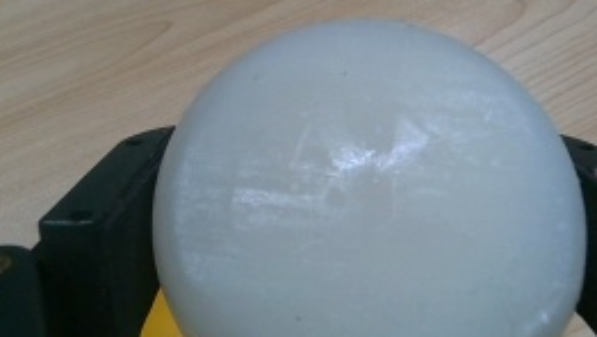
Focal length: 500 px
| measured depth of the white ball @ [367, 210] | 2.6 inches |
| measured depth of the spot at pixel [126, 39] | 8.5 inches |
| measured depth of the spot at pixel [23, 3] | 8.8 inches |
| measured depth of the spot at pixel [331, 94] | 2.8 inches |
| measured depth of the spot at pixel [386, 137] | 2.7 inches |
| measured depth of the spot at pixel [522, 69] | 8.2 inches |
